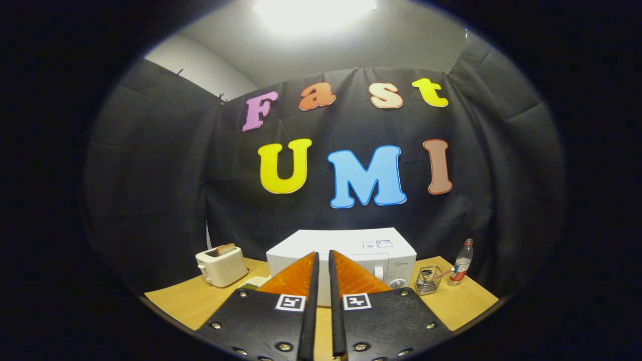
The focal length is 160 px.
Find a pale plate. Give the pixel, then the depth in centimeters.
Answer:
[257, 282], 53.1 centimeters

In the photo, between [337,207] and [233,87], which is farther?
[233,87]

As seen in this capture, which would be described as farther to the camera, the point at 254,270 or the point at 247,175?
the point at 247,175

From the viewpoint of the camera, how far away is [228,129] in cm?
92.6

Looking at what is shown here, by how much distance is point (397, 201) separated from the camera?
0.675 meters

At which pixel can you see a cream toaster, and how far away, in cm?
(221, 267), 47.2 cm

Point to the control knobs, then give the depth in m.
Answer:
[397, 283], 0.326 m

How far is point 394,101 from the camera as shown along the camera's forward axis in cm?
71.7

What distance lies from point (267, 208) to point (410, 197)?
0.699m

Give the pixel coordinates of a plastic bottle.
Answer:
(463, 261)

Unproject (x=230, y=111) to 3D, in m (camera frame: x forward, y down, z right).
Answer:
(0.953, -0.648, -0.708)

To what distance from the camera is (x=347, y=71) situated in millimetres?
797

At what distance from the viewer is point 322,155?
2.526 ft

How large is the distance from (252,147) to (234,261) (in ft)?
2.299

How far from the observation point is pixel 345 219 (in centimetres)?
72.3

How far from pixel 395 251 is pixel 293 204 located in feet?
1.782

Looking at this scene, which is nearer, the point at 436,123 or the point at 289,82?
the point at 436,123

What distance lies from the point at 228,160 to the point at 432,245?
49.96 inches

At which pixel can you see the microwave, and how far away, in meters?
(346, 250), 0.413 meters

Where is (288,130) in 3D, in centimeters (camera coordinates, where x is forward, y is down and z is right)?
(83.1, -35.7, -20.0)

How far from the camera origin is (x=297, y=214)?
30.49 inches

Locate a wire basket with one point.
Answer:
(429, 280)

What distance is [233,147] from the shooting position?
89.6cm
